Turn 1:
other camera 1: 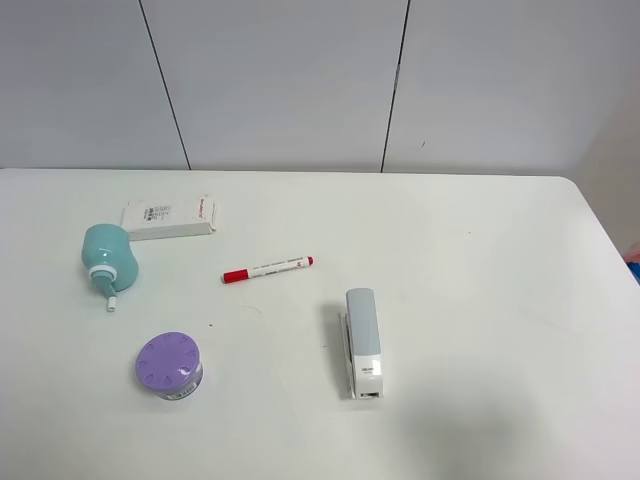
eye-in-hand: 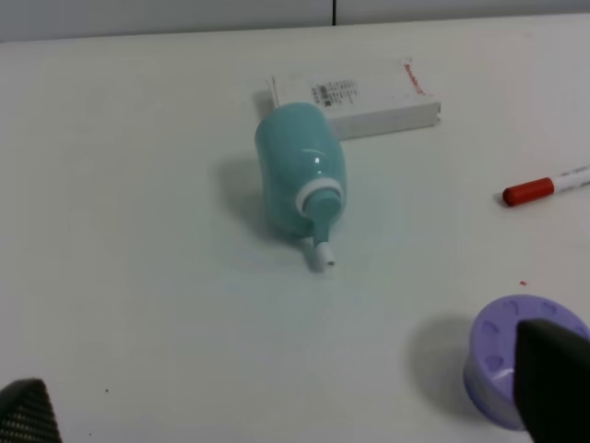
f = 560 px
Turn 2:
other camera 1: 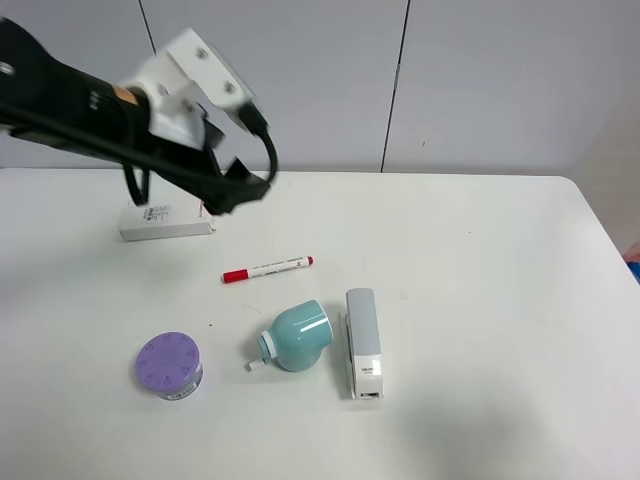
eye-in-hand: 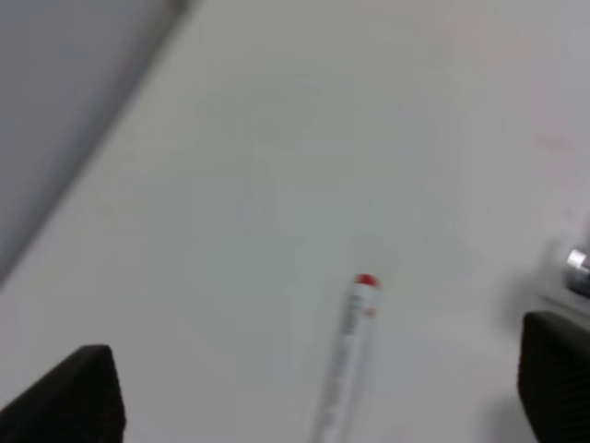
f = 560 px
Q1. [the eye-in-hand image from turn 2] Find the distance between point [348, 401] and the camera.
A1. 0.331 metres

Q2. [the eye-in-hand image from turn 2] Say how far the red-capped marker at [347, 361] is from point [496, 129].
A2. 0.183 metres

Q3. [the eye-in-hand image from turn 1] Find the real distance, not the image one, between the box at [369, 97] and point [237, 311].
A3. 0.213 metres

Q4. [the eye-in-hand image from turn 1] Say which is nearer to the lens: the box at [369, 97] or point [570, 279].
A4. point [570, 279]

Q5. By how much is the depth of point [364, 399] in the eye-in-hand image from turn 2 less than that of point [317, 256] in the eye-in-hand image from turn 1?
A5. 0.053 metres

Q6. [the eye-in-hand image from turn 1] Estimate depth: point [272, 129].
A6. 0.369 metres

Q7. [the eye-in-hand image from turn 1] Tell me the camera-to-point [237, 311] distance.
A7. 0.361 metres

